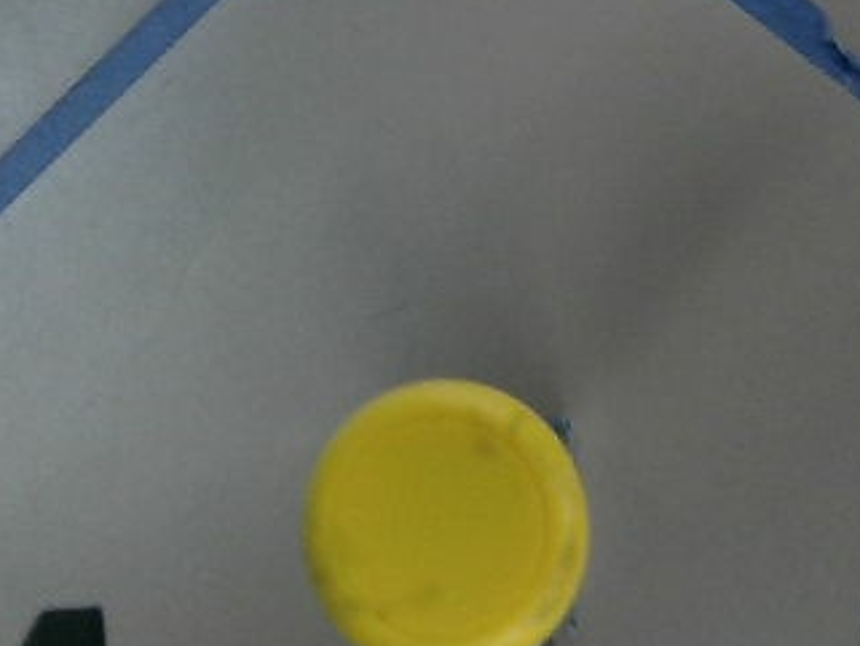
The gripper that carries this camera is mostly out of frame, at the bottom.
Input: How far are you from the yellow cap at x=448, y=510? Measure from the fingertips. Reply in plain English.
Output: The separation between the fingertips and the yellow cap at x=448, y=510 measures 1.7 centimeters.
